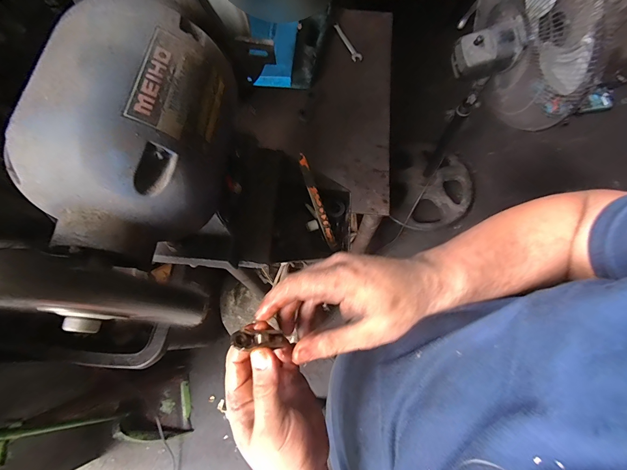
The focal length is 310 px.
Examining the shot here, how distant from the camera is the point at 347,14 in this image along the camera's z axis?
86.4 cm

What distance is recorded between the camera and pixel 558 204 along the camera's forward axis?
1.030 feet

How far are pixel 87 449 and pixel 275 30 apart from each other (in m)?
1.598

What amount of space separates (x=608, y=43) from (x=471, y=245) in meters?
2.395

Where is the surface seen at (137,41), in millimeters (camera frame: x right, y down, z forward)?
(-115, -127, 204)

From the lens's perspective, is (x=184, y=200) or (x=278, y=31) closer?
(x=184, y=200)

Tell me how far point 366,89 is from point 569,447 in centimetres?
78.6

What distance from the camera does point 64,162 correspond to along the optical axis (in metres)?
0.179

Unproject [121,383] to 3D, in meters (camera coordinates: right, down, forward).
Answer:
(-0.746, 0.578, 1.208)

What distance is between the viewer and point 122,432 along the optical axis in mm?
1222

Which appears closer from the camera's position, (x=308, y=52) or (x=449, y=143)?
(x=308, y=52)

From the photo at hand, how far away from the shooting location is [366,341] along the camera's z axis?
247 mm

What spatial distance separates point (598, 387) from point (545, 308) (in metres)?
0.071

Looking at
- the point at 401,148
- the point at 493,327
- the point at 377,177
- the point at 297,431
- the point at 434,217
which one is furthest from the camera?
the point at 401,148

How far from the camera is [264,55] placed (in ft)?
1.035

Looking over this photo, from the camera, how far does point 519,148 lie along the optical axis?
71.14 inches

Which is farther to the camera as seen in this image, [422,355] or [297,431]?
[422,355]

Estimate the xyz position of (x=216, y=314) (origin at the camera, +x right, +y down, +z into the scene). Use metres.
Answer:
(-0.380, 0.312, 1.217)

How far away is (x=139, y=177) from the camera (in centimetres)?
19.5

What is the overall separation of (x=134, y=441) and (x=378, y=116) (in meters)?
1.497

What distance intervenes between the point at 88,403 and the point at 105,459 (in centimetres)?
41.4

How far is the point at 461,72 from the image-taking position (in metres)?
0.885

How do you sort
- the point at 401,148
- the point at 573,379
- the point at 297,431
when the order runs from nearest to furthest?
the point at 573,379, the point at 297,431, the point at 401,148
